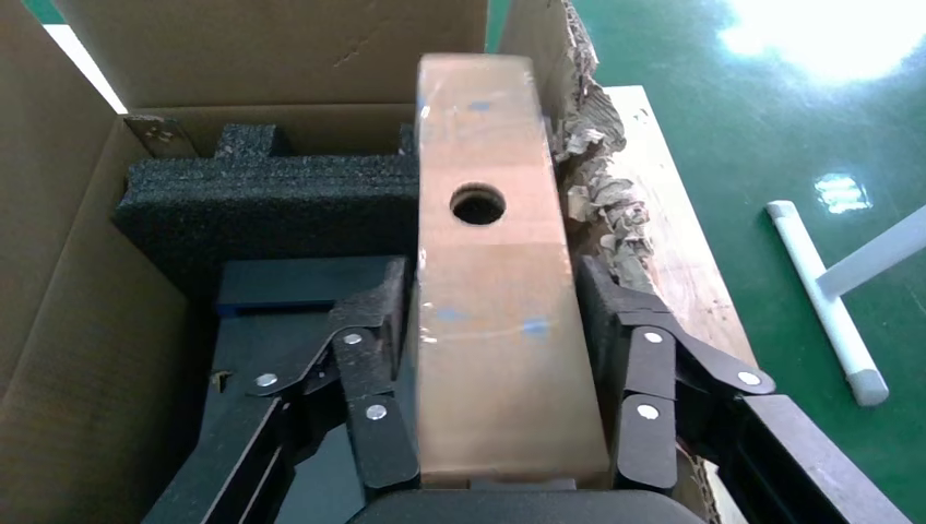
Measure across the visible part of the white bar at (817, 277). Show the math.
Real span ~ 52.4 cm
Opposite edges: (781, 200), (876, 403)
Span in pixels = sqrt((876 - 781)**2 + (403 - 200)**2) = 224 px
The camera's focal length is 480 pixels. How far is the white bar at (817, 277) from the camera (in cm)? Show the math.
Depth = focal length * real span / span in pixels = 480 * 52.4 / 224 = 112.3 cm
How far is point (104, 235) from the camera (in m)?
0.328
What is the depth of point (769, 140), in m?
1.397
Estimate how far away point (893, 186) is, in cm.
136.9
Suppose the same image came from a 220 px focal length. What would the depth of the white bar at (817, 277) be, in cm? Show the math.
Depth = focal length * real span / span in pixels = 220 * 52.4 / 224 = 51.5 cm
